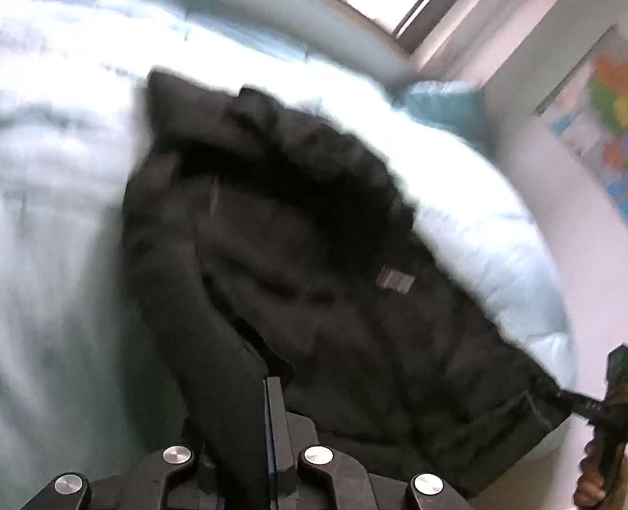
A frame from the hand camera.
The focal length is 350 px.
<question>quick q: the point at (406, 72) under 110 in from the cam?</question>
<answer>Yep</answer>
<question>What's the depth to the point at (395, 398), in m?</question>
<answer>0.289 m</answer>
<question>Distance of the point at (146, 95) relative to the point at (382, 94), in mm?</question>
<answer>954 mm</answer>
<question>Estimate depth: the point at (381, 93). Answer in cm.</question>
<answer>114.7 cm</answer>
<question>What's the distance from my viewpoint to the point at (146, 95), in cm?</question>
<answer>40.3 cm</answer>
